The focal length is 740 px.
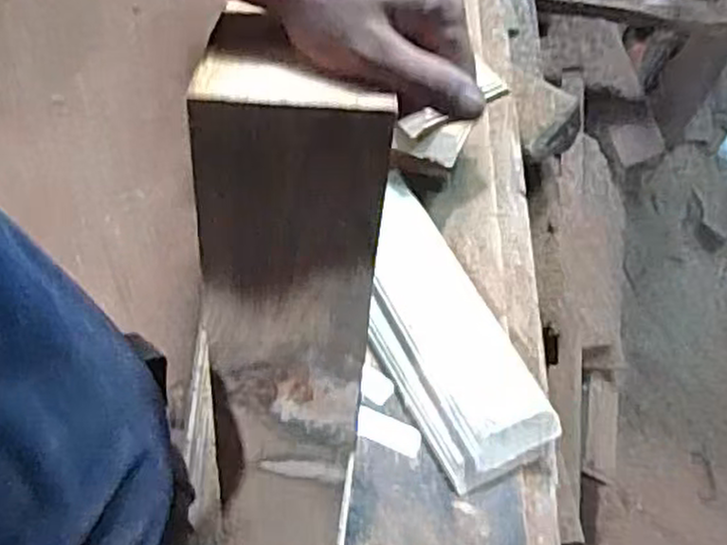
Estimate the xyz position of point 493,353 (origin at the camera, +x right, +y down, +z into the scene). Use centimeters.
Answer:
(14.7, 9.2, 86.4)

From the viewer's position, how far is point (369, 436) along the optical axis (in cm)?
83.6

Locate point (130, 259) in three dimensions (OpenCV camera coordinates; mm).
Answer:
(-540, -31, 1671)

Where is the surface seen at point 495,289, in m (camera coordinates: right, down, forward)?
(0.163, 0.022, 0.949)

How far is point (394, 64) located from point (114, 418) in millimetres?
232

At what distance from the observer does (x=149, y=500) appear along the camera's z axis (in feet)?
1.37

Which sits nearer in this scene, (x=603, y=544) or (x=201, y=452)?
(x=201, y=452)

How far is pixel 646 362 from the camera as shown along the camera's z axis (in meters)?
1.86

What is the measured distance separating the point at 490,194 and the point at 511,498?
0.41 meters

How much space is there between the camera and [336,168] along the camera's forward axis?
1.276ft

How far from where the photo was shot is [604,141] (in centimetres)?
174.3

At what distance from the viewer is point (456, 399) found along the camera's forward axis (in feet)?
2.62

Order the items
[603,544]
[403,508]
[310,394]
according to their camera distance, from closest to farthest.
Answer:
[310,394]
[403,508]
[603,544]

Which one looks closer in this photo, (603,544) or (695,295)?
(603,544)

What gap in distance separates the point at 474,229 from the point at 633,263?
43.81 inches

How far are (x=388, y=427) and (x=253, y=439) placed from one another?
30.4 centimetres

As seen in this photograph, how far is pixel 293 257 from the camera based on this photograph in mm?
436

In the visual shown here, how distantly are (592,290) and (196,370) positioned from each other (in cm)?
95.4

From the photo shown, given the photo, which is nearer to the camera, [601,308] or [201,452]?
[201,452]

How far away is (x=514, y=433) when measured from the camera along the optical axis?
2.635 feet

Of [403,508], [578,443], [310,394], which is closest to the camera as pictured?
[310,394]

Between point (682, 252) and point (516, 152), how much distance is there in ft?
3.60

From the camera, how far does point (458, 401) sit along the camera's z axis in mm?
797
